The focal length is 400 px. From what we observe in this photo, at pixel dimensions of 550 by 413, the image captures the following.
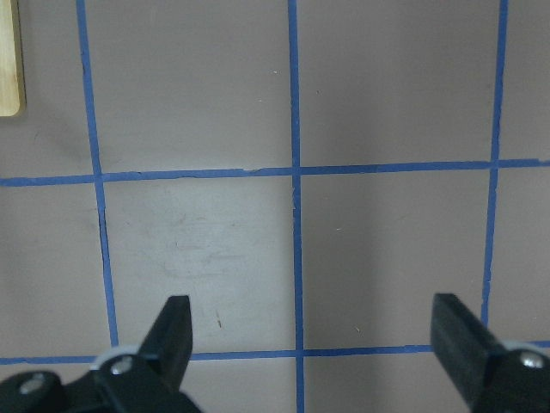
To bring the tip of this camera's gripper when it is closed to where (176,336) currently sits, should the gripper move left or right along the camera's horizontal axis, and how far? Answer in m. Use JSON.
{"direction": "left", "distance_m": 0.044}

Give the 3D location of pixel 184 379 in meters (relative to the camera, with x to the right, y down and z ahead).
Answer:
(-0.129, 0.229, 0.530)

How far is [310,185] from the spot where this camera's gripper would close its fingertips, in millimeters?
336

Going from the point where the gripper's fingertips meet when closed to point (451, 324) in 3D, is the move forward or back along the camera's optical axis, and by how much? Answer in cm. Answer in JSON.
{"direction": "back", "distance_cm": 3.3}

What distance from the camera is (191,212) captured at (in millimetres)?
493

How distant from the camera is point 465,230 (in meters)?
0.499

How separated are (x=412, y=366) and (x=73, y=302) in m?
0.448

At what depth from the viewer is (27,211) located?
491 millimetres

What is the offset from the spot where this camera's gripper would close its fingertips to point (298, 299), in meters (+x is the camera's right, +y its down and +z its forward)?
(0.010, 0.082, 0.354)

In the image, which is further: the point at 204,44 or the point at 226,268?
the point at 226,268

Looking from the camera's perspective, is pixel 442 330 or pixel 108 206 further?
pixel 108 206

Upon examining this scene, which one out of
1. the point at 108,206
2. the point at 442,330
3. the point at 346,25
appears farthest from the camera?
the point at 108,206

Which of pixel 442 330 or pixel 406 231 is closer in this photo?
pixel 442 330

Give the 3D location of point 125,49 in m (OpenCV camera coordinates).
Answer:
(-0.179, -0.179, 0.461)

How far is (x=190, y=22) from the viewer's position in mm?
457

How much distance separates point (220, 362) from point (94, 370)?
0.460 metres

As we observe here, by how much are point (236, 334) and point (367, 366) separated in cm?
17.7

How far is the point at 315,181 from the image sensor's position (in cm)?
48.8

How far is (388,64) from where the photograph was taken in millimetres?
466

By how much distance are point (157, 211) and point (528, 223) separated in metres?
0.460

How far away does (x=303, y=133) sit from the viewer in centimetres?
47.8

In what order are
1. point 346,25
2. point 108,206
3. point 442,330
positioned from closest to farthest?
point 442,330 < point 346,25 < point 108,206

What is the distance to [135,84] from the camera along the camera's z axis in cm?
46.7

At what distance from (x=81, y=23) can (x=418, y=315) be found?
0.537m

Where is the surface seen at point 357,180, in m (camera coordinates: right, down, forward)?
(0.091, -0.030, 0.488)

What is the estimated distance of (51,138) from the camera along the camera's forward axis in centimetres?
47.7

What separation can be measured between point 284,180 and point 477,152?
23.5cm
